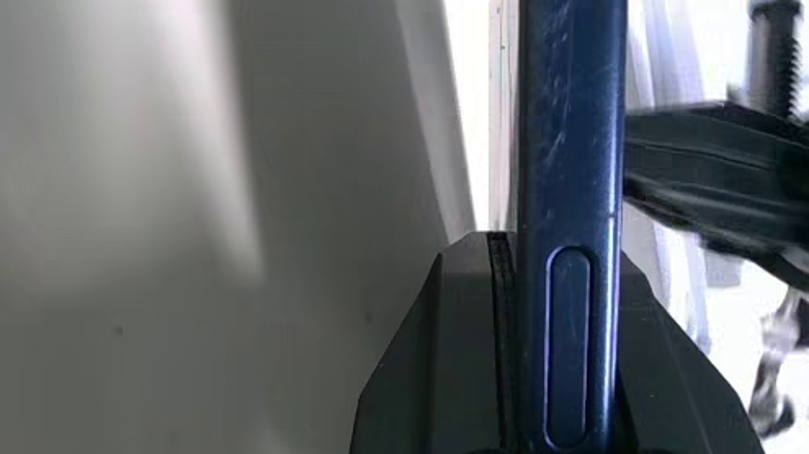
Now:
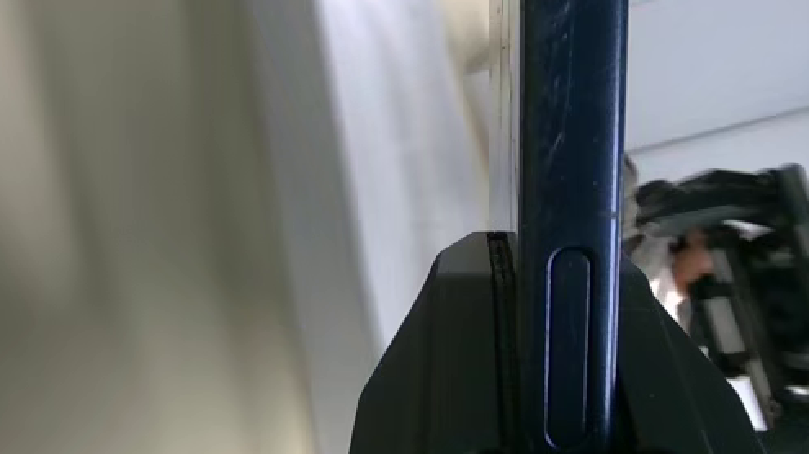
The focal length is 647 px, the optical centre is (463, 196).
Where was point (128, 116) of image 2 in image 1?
[397, 7]
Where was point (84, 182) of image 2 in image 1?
[368, 67]
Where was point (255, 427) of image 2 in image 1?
hidden
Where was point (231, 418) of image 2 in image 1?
hidden
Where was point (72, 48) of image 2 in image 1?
out of view
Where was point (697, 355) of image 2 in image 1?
on the gripper
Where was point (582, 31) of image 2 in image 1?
on the gripper
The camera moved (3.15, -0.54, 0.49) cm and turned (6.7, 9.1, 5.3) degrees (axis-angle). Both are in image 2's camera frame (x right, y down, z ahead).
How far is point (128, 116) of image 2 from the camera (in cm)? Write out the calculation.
Match in image 1: (397, 7)
Lens distortion: small
Corrected for the turn = (397, 7) rotated by (-6.7, -9.1, -5.3) degrees = (280, 94)
Parallax in x = 280 − 128 = 152 px
Pixels from centre = 280 − 463 = -183 px
Depth = (focal length × move right − pixels from centre × move ahead) / parallax = (647 × 3.15 − (-183) × 0.49) / 152 = (2038.05 − (-89.67)) / 152 = 2127.72 / 152 = 14.0 cm
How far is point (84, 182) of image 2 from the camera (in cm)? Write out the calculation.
Match in image 1: (368, 67)
Lens distortion: small
Corrected for the turn = (368, 67) rotated by (-6.7, -9.1, -5.3) degrees = (254, 155)
Parallax in x = 254 − 84 = 170 px
Pixels from centre = 254 − 463 = -209 px
Depth = (focal length × move right − pixels from centre × move ahead) / parallax = (647 × 3.15 − (-209) × 0.49) / 170 = (2038.05 − (-102.41)) / 170 = 2140.46 / 170 = 12.6 cm
